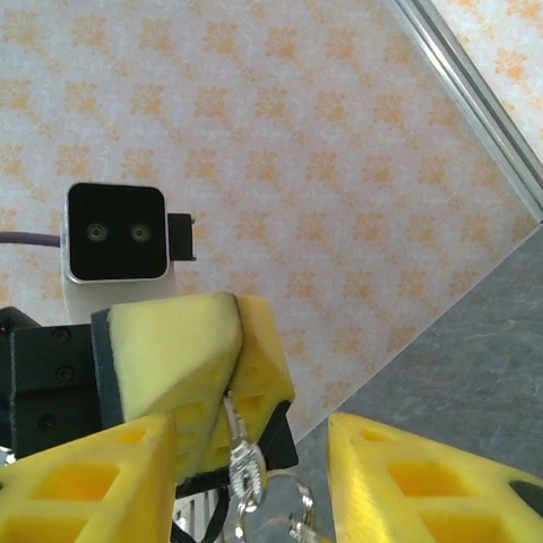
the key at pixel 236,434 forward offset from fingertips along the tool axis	17 mm
